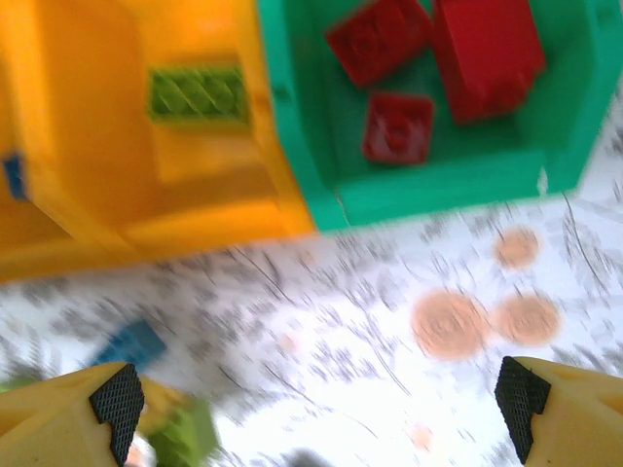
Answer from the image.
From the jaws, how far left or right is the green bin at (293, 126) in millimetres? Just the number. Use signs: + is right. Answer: -9
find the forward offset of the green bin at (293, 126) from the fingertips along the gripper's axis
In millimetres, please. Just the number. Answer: 82
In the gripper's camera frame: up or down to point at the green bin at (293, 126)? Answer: up
